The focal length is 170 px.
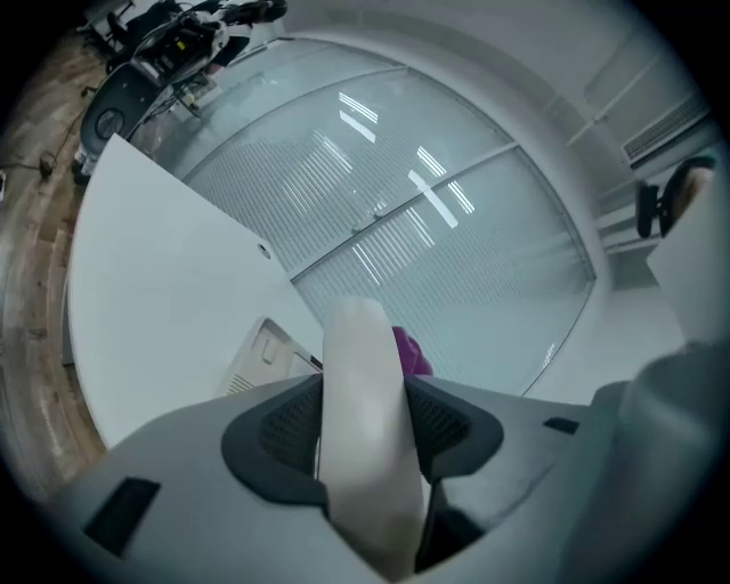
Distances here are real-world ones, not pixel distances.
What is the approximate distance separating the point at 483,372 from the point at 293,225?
40.83 inches

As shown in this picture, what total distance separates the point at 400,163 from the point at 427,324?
0.741 meters

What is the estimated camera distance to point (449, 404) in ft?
0.215

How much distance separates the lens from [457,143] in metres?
0.728

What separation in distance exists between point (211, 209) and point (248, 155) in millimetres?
713

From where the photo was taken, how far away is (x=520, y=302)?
667 mm

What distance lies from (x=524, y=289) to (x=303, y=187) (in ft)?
3.774

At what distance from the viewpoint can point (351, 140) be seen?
71.4 centimetres

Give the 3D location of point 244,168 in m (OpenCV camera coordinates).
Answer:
(-0.646, -0.657, 0.701)

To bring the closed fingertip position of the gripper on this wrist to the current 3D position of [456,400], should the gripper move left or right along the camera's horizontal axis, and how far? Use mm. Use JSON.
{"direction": "right", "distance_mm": 34}

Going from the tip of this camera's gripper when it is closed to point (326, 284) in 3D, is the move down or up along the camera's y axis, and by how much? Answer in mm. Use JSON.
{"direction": "up", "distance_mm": 75}

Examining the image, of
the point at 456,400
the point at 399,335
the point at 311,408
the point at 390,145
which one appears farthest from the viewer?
the point at 390,145

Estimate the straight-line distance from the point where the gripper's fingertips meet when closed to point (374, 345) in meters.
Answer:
0.017

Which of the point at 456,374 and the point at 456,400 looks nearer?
the point at 456,400

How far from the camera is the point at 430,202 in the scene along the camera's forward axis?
2.284 ft

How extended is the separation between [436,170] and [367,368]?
932 mm

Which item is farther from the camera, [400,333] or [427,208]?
[427,208]

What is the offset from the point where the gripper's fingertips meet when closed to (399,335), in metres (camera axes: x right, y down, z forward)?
(0.030, -0.004, 0.071)

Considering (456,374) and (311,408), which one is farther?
(456,374)

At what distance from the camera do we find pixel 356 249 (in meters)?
0.675

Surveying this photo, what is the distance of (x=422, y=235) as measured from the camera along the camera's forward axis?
684 mm

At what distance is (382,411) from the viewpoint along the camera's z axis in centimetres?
8.9

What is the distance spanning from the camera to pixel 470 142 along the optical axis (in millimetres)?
733

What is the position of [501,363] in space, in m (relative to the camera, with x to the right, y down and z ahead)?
(0.626, 0.337, 0.638)

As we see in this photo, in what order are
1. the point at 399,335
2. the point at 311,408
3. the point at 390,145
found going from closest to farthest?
the point at 311,408, the point at 399,335, the point at 390,145

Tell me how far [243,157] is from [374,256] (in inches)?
37.20

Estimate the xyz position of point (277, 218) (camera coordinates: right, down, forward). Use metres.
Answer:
(-0.377, -0.311, 0.671)
